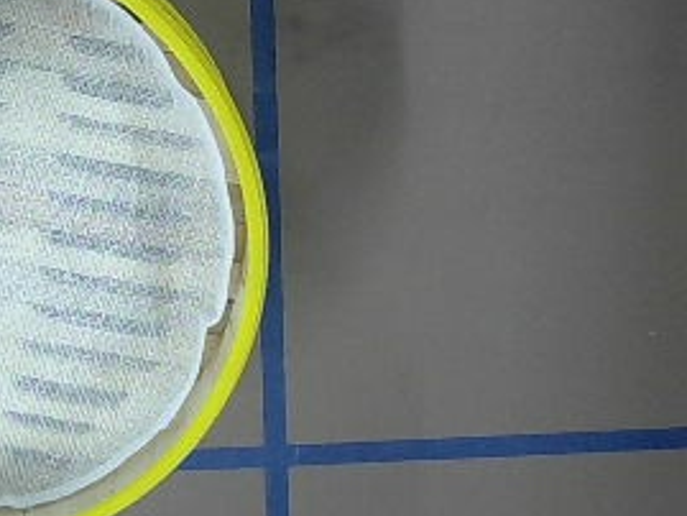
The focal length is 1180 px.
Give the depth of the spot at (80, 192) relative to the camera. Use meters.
0.409 m
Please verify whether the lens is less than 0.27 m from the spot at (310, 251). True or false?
false
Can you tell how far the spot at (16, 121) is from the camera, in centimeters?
40.0 cm
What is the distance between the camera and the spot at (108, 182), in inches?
16.1 in
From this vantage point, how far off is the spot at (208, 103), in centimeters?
37.3 cm
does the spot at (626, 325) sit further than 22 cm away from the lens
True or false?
true
